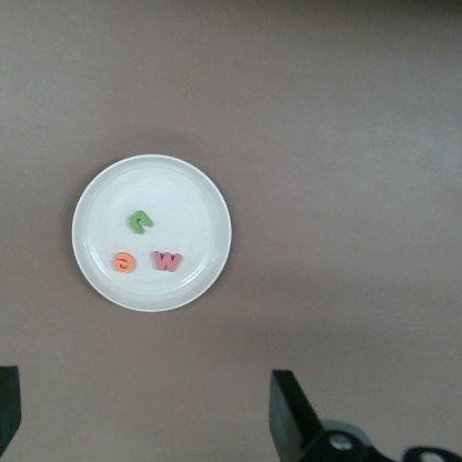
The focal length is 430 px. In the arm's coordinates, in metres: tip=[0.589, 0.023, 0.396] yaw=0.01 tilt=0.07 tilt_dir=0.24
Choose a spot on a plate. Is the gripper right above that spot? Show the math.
Plate: pixel (150, 232)
Spot straight below the gripper: (145, 239)
Error right in the picture ~ 0.006 m
Error up in the picture ~ 0.008 m
Picture right, in the arm's axes = (cos(yaw), sin(yaw)) = (cos(0.01), sin(0.01)) = (1.000, 0.010)
Picture up, in the arm's axes = (-sin(yaw), cos(yaw)) = (-0.010, 1.000)
Move = error right * picture right + error up * picture up = 0.006 * (1.000, 0.010) + 0.008 * (-0.010, 1.000) = (0.006, 0.008) m
Target = tip + move = (0.589, 0.023) + (0.006, 0.008) = (0.595, 0.031) m
Length of the move = sqrt(0.006**2 + 0.008**2) = 0.010 m
Lined up (within 0.02 m)? 0.010 < 0.02, so yes
